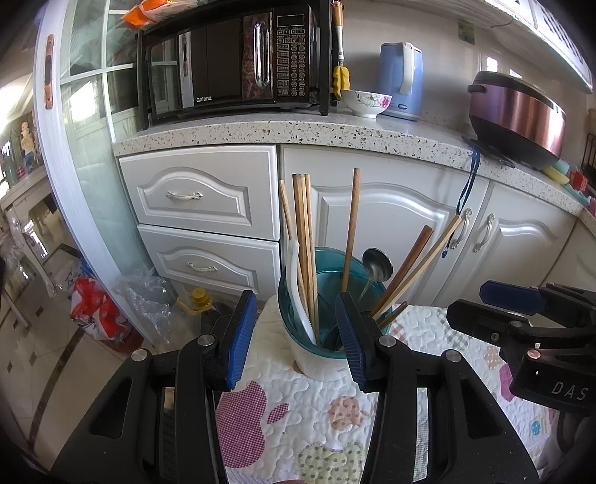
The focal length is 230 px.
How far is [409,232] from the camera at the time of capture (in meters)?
0.45

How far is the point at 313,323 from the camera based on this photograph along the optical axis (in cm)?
25.6

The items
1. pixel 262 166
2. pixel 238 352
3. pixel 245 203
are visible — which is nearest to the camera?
pixel 238 352

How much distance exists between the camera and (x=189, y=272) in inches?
25.33

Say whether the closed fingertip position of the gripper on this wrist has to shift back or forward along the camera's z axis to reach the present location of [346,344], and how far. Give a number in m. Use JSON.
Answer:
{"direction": "back", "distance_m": 0.039}

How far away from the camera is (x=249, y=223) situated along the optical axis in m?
0.50

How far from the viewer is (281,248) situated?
0.56m

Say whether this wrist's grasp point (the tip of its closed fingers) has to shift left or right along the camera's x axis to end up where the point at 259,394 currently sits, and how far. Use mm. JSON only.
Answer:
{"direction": "left", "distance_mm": 46}

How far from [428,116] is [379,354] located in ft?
2.90

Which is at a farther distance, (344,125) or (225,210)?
(225,210)

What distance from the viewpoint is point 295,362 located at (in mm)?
290

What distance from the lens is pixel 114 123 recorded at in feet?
1.46

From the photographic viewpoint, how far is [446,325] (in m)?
0.32

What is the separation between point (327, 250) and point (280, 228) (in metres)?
0.28

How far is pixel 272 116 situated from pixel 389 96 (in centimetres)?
26.9

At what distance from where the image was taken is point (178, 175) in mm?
459

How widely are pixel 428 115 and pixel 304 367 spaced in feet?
2.84

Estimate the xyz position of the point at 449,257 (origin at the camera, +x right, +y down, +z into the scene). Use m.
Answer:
(0.373, 0.034, 0.463)

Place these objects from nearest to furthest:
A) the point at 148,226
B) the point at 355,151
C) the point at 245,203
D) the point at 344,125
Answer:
the point at 344,125, the point at 355,151, the point at 245,203, the point at 148,226

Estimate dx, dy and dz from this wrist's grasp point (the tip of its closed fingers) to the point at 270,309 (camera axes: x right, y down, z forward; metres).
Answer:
(-0.039, 0.073, 0.234)

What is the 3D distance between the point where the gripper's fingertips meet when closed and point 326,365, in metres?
0.12

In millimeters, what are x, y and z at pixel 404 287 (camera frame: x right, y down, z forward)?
(111, 44, 210)

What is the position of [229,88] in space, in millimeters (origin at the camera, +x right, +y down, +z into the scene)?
(-149, -351, 420)

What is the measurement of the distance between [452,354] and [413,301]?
60.1 centimetres

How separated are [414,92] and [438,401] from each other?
28.32 inches

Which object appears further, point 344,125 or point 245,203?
point 245,203

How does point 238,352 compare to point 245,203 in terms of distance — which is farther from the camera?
point 245,203
